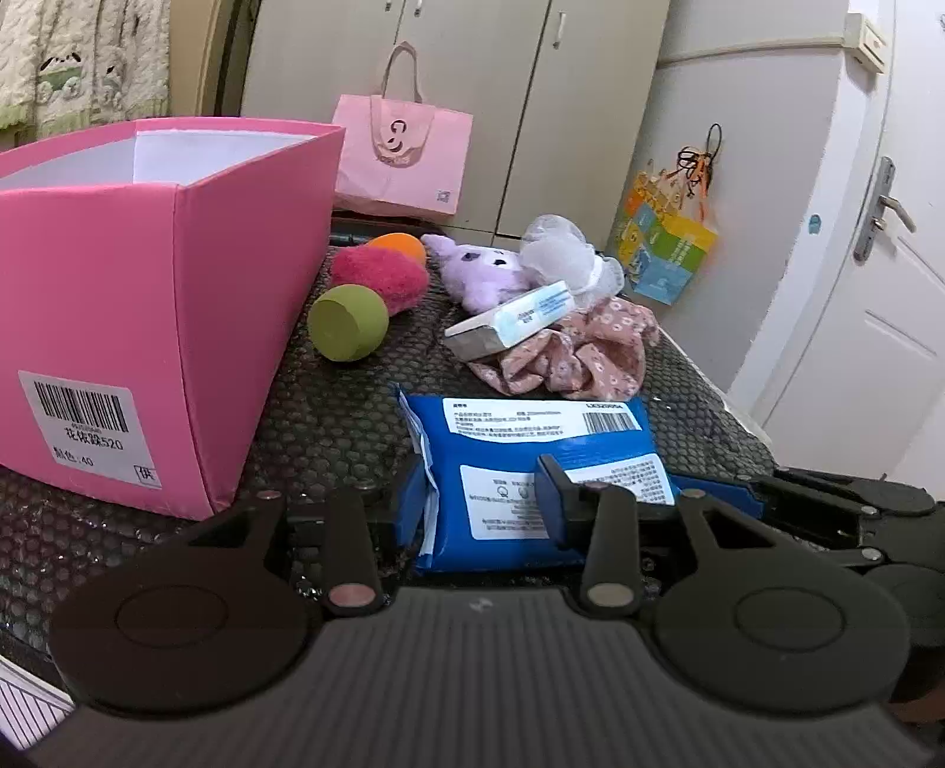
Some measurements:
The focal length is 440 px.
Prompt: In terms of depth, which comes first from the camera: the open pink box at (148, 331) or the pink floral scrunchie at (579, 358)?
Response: The open pink box

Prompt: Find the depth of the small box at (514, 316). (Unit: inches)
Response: 9.3 in

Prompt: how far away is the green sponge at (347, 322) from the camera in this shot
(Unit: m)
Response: 0.211 m

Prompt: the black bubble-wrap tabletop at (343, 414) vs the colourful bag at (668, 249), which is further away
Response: The colourful bag

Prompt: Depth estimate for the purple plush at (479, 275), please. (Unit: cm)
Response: 30.1 cm

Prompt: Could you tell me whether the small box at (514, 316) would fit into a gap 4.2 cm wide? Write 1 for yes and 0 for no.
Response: 1

